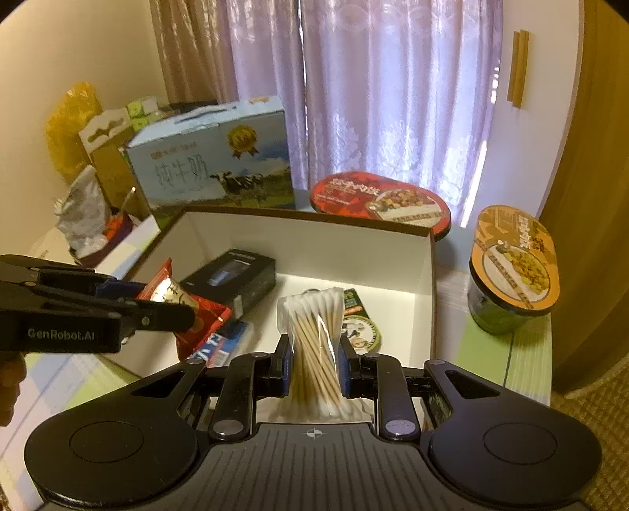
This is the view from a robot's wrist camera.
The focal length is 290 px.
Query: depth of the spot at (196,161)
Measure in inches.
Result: 17.1
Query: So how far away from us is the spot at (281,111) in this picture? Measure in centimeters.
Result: 40.2
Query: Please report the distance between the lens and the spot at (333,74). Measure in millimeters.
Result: 1099
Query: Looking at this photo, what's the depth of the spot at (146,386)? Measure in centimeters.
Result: 6.9
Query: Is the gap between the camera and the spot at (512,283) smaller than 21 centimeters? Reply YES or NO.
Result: NO
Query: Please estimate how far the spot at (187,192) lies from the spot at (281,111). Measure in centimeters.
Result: 21.4
